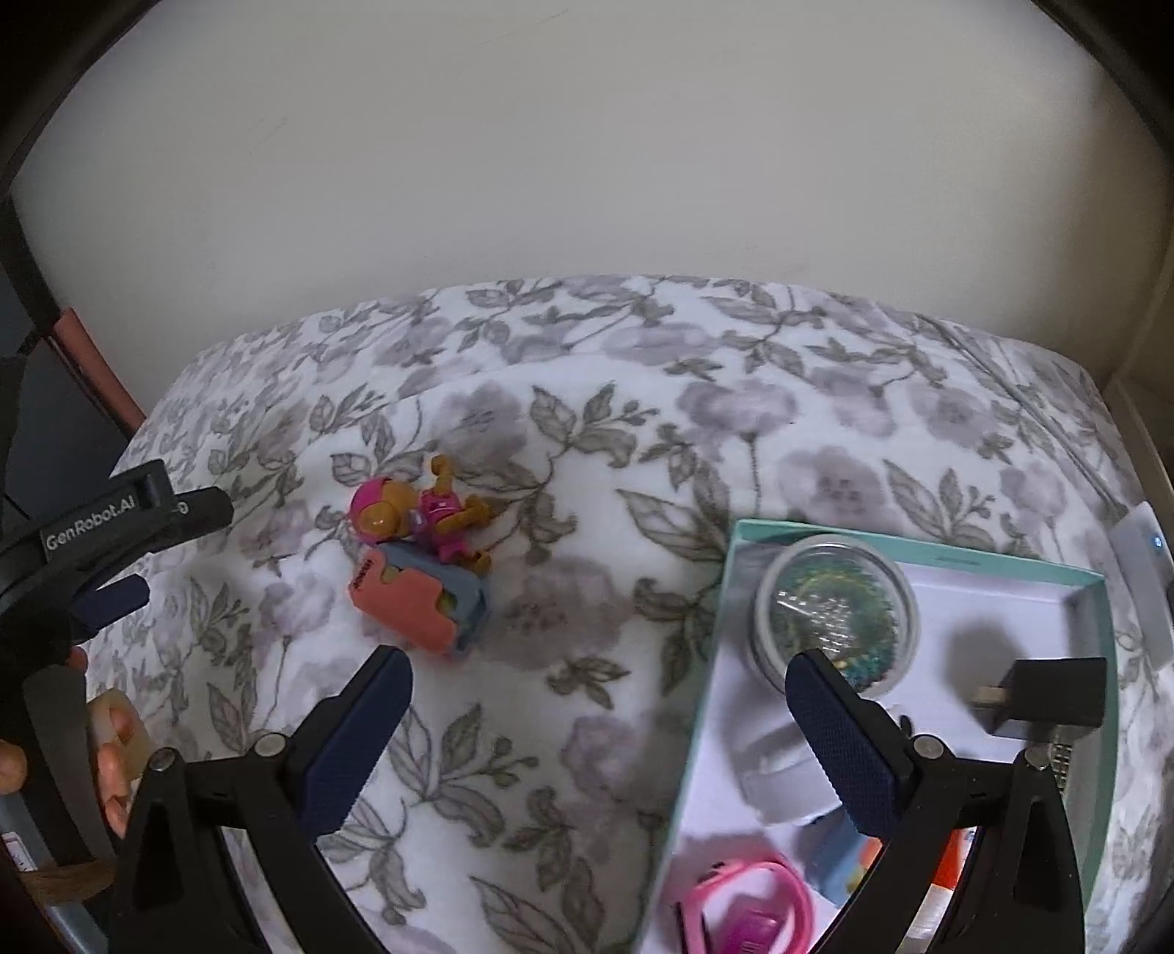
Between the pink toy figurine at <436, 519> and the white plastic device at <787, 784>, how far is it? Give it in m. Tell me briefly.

approx 0.192 metres

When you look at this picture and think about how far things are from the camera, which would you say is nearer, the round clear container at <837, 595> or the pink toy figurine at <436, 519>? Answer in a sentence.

That would be the round clear container.

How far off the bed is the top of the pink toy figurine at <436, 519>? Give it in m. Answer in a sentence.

It reaches 0.035 metres.

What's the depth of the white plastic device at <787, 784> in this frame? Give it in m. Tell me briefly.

Somewhere near 0.134 metres.

